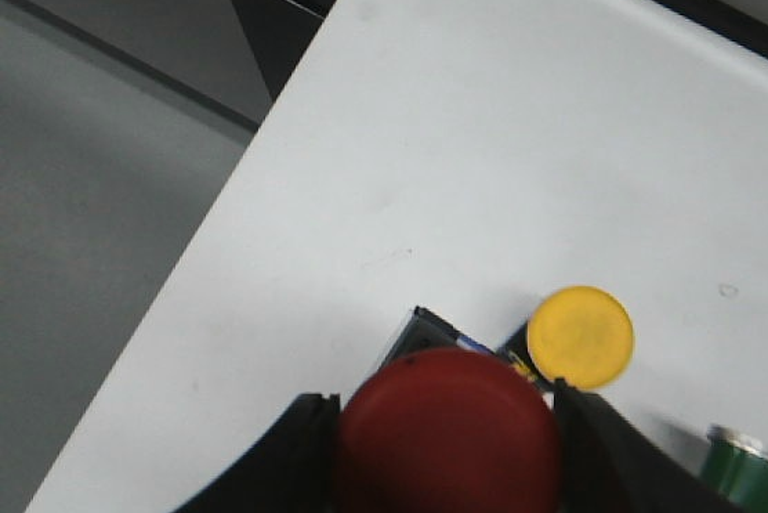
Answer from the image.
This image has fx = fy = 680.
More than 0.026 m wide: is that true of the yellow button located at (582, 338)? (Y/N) Y
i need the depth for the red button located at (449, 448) 0.109 m
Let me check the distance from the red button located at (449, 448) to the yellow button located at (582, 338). 0.139 m
